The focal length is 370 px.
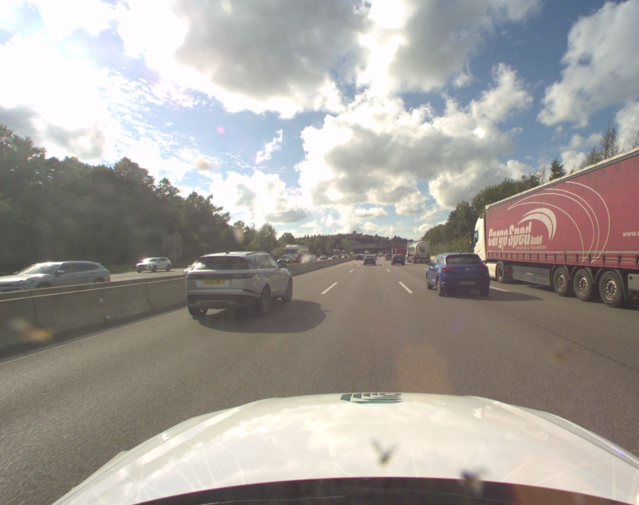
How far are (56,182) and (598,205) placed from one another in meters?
65.4

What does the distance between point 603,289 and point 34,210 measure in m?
63.0

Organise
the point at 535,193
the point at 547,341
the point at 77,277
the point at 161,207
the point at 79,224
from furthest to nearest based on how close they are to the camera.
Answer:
the point at 161,207, the point at 79,224, the point at 77,277, the point at 535,193, the point at 547,341

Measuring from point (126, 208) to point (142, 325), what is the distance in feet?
227

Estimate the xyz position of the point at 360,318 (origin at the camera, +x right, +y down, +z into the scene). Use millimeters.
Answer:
(1037, 1569, 8894)

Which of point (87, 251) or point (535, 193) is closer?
point (535, 193)

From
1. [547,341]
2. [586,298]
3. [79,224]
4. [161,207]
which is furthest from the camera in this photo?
[161,207]

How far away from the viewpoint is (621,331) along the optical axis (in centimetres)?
632

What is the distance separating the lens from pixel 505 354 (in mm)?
5233

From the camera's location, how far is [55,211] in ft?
186

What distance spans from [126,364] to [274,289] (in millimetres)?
5138

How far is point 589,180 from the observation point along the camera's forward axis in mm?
9805

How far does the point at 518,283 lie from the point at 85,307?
1599cm

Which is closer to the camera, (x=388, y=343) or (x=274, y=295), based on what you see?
(x=388, y=343)

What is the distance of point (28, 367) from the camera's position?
5864mm

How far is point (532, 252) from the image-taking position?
13.7 meters

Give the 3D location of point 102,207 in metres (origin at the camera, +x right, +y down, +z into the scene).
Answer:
(-38.24, -8.02, 72.43)

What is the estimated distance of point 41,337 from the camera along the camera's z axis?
7699 millimetres

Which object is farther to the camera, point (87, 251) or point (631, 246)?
point (87, 251)

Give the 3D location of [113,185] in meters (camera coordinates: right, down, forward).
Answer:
(-37.44, -12.24, 74.29)

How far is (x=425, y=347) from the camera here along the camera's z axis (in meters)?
5.76

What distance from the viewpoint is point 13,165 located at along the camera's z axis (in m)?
53.8

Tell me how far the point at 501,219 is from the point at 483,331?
12.1m
